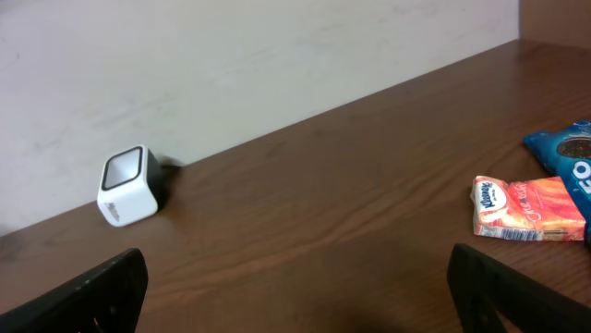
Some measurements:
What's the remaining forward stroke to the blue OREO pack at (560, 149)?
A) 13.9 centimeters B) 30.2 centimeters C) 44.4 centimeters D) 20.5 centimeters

D

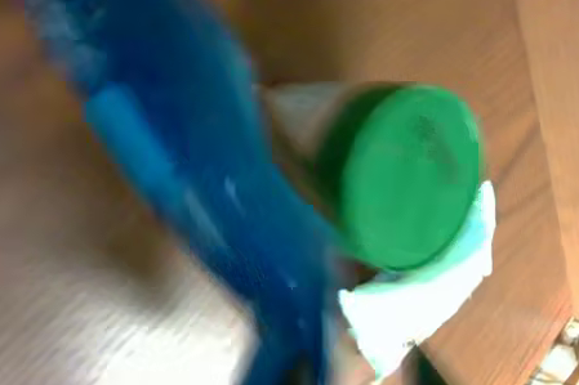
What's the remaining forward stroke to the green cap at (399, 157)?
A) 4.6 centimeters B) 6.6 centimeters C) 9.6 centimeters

B

